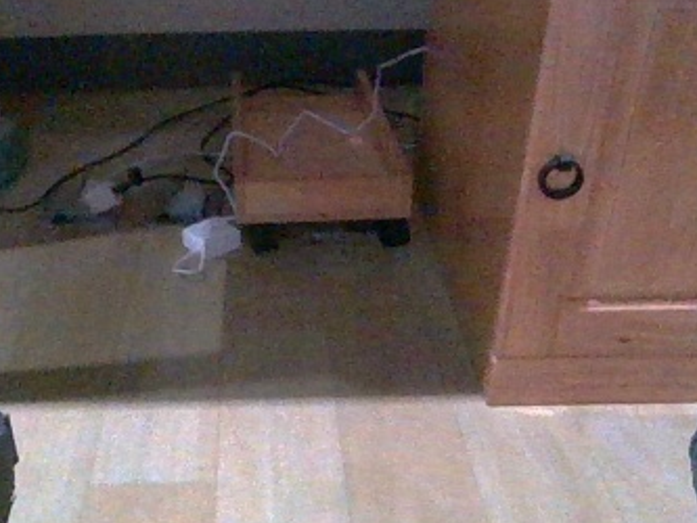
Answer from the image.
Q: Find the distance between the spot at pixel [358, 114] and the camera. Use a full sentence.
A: From where the picture was taken, the spot at pixel [358, 114] is about 1455 millimeters away.
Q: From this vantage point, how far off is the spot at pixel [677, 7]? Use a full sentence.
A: Judging by eye, the spot at pixel [677, 7] is 735 millimeters from the camera.
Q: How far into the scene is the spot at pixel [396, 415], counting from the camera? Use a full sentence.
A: The range from the camera to the spot at pixel [396, 415] is 923 millimeters.
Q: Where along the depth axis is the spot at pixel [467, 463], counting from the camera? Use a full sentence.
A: The camera sees the spot at pixel [467, 463] at a depth of 867 millimeters.
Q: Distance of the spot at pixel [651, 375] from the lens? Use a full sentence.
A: The depth of the spot at pixel [651, 375] is 940 millimeters.
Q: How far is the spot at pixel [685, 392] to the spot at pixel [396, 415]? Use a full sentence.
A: A straight line from the spot at pixel [685, 392] to the spot at pixel [396, 415] would be 322 millimeters long.
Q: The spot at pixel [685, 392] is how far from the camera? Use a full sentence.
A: From where the picture was taken, the spot at pixel [685, 392] is about 953 millimeters away.
